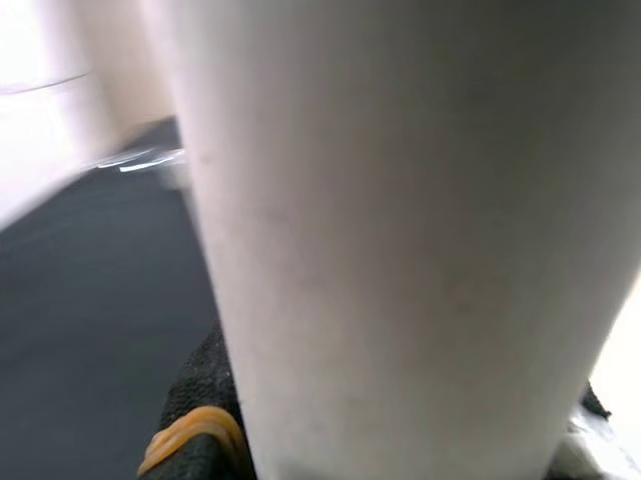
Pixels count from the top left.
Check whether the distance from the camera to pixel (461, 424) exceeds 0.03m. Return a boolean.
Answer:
True
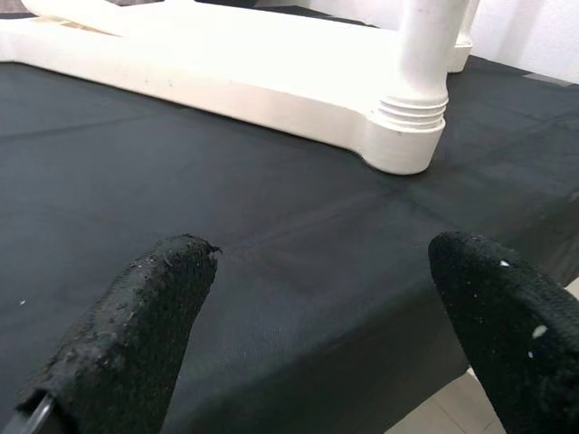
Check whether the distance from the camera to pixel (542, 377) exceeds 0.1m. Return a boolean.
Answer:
False
